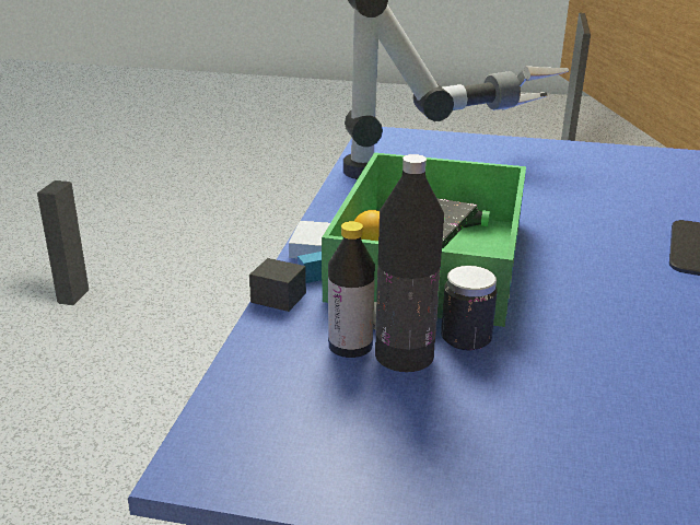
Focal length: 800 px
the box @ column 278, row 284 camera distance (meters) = 1.29
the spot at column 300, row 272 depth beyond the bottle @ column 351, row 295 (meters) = 0.17
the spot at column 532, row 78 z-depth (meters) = 1.76
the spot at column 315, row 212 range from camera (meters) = 1.65
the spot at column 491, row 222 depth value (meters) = 1.61
